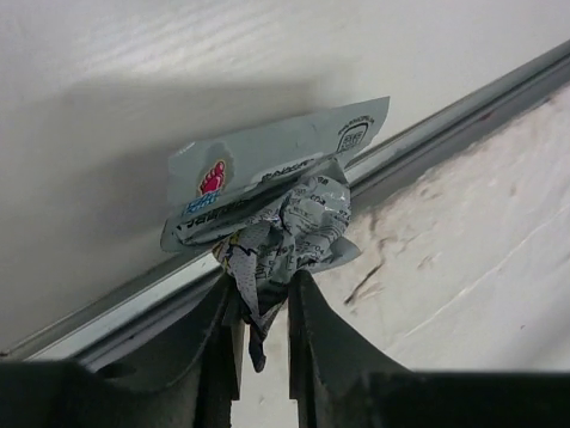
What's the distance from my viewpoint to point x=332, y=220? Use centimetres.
15.3
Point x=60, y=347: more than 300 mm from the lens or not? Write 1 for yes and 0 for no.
0
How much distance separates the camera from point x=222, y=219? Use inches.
5.8
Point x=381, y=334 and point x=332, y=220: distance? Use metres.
0.117
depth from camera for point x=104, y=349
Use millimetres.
164
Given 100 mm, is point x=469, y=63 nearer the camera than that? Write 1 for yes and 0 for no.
0
